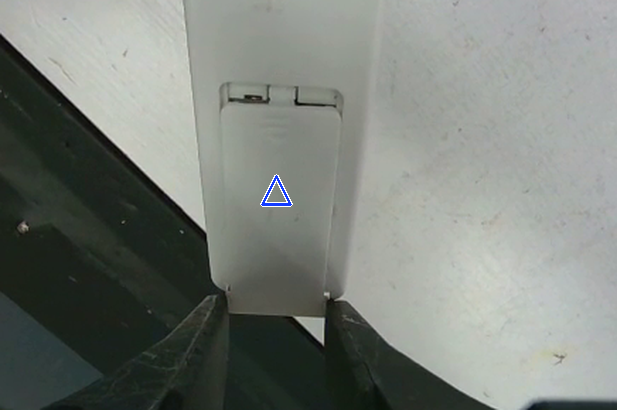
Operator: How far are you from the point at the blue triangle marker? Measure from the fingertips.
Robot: 33 millimetres
